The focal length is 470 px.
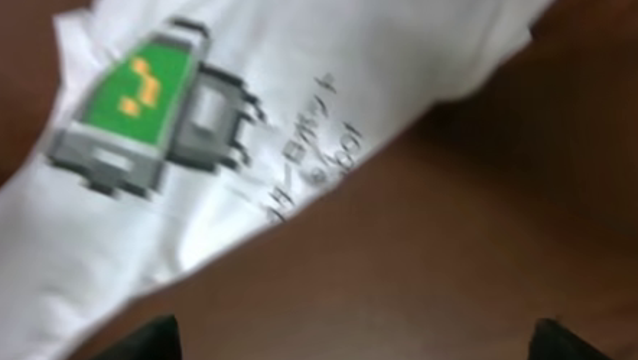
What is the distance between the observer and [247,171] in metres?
0.316

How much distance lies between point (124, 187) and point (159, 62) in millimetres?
91

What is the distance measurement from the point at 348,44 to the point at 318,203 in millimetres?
110

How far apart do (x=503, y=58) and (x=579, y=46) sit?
48 mm

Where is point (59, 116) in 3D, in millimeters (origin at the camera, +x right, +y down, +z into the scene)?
(-187, -46, 354)

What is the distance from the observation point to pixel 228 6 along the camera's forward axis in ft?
1.108

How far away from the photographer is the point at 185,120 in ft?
1.086

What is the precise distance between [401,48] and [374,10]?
33 millimetres

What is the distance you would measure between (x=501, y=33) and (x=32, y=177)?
1.118 ft

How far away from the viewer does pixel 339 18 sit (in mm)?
321

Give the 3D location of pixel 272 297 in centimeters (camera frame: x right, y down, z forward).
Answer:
(-2.9, 7.4, 29.8)

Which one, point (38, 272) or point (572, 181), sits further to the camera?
point (38, 272)

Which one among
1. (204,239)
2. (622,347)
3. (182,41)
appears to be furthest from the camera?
(182,41)

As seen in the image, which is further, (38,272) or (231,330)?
(38,272)

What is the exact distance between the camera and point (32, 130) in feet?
1.173

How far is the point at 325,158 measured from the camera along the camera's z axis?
1.006 ft

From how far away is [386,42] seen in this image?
1.025 feet

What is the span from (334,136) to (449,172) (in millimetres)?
78

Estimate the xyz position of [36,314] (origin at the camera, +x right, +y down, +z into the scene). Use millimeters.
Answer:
(-190, 91, 329)

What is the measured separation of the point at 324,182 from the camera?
30.4cm

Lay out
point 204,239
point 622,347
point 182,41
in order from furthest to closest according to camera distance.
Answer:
point 182,41, point 204,239, point 622,347

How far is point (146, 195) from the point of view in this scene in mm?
328
